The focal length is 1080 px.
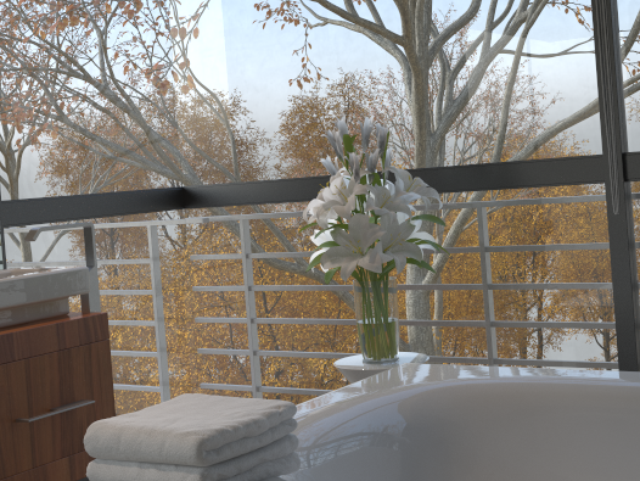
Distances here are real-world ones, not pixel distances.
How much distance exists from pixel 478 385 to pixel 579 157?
989mm

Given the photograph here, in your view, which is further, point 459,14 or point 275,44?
point 275,44

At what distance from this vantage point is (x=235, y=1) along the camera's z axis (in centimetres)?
683

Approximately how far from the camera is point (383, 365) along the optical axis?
3.39 metres

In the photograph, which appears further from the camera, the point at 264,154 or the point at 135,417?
the point at 264,154

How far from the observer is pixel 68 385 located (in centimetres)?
325

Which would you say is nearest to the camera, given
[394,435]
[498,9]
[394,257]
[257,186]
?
[394,435]

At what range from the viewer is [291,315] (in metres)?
42.4

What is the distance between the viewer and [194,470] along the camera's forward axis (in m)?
1.99

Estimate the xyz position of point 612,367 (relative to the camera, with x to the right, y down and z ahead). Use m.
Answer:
(1.79, 0.77, 6.71)

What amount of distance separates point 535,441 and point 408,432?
1.08 ft

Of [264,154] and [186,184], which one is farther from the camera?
[186,184]

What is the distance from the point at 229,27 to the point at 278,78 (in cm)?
57

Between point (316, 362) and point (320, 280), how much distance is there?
19.2 metres

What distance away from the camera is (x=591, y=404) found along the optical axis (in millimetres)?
2773

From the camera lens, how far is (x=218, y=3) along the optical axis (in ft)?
22.7

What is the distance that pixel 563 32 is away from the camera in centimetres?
544

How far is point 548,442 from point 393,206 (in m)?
0.90

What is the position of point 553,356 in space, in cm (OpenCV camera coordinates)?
(114, 56, 535)

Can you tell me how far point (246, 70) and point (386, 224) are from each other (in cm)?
369

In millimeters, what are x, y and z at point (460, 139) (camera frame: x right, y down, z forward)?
(742, -535, 5700)

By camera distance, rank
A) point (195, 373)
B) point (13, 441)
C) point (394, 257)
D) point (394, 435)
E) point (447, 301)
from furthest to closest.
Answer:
point (447, 301) > point (195, 373) > point (394, 257) > point (13, 441) > point (394, 435)

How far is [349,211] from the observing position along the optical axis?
3.26m
